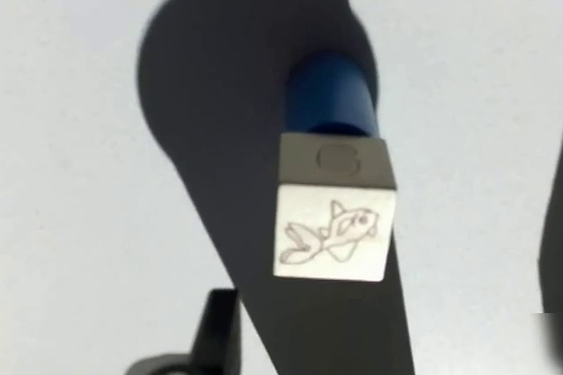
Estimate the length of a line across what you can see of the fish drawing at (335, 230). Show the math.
Actual size ~ 2.4 cm
Edge pixels: (285, 234), (376, 228)
Size in the image = sqrt((376 - 285)**2 + (234 - 228)**2) = 91 px
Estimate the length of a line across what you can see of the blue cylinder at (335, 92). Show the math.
Actual size ~ 2.8 cm
Edge pixels: (286, 91), (370, 94)
Size in the image = sqrt((370 - 286)**2 + (94 - 91)**2) = 84 px
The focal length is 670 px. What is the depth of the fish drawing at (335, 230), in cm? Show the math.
Distance from the camera = focal length * actual size / size in the image = 670 * 2.4 / 91 = 17.7 cm
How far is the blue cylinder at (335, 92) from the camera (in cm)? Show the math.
Distance from the camera = focal length * actual size / size in the image = 670 * 2.8 / 84 = 22.3 cm
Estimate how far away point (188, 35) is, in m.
0.234
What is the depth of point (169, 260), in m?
0.291
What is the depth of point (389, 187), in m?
0.169
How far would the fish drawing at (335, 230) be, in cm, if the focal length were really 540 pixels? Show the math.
Distance from the camera = focal length * actual size / size in the image = 540 * 2.4 / 91 = 14.2 cm
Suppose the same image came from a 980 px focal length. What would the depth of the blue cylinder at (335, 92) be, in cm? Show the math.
Distance from the camera = focal length * actual size / size in the image = 980 * 2.8 / 84 = 32.7 cm
